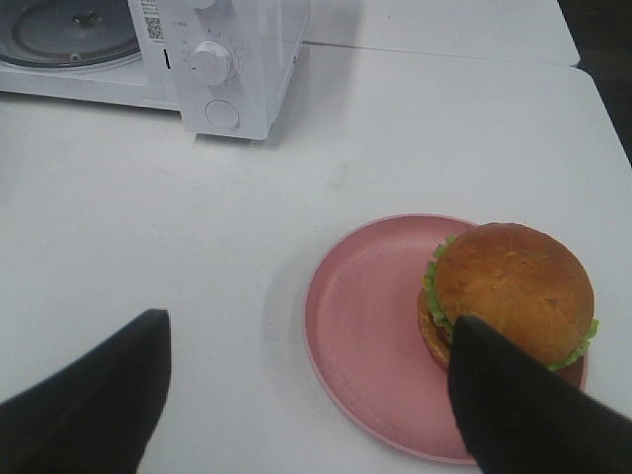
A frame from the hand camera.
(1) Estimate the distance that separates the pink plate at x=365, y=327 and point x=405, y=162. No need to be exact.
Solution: 212 millimetres
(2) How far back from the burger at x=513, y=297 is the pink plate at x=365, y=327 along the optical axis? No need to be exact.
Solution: 84 millimetres
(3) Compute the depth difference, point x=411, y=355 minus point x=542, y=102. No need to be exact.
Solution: -232 millimetres
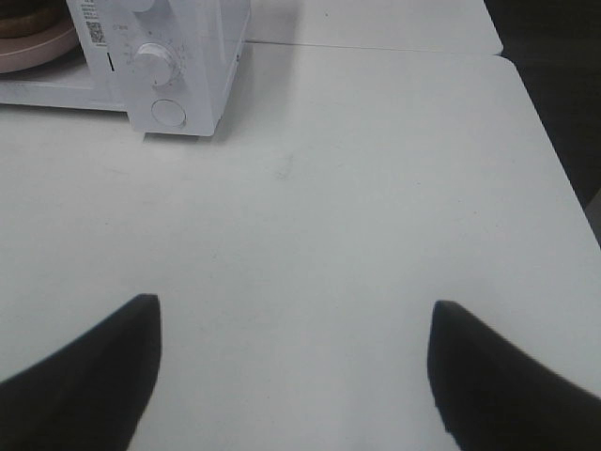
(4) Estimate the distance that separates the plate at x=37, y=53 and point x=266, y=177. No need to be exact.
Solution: 290 millimetres
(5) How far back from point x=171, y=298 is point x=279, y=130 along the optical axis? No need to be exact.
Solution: 158 millimetres
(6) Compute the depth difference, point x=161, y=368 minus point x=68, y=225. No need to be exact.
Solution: -92 millimetres
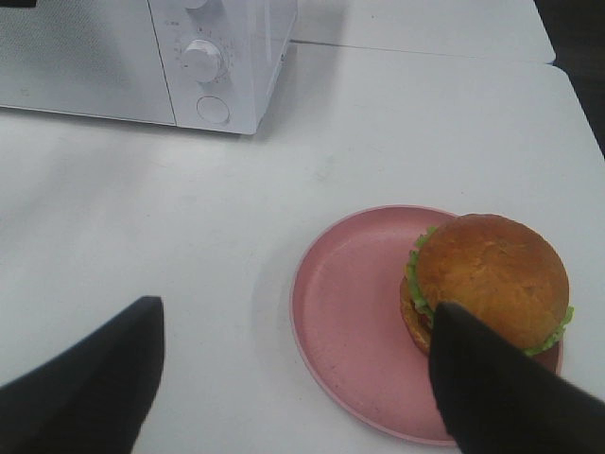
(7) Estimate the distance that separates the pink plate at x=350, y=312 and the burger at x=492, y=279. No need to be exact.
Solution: 125 millimetres
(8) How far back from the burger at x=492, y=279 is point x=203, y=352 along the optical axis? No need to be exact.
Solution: 63 millimetres
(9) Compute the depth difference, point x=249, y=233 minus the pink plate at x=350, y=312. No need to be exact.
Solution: 61 millimetres
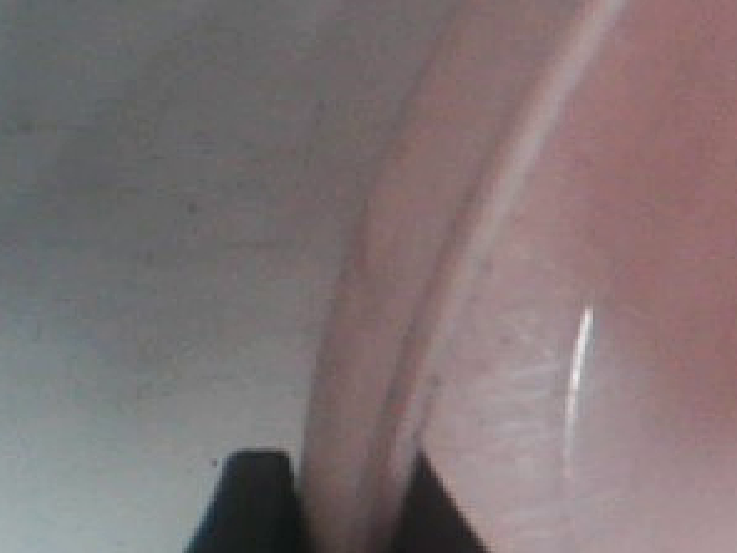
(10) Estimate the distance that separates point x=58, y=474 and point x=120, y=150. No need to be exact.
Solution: 41 millimetres
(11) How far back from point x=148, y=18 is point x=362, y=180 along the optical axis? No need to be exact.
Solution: 21 millimetres
